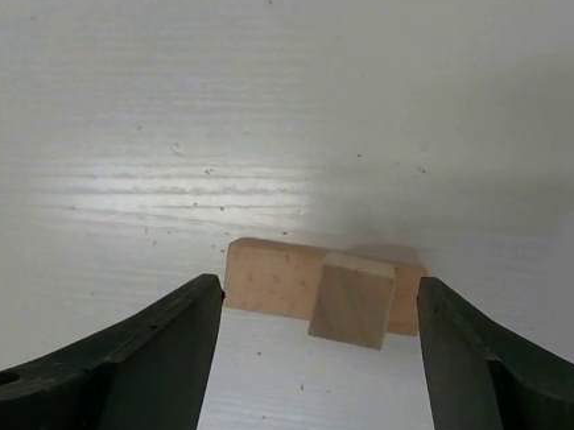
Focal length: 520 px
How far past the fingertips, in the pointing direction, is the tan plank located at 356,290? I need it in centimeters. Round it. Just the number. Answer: 3
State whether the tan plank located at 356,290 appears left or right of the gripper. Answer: right
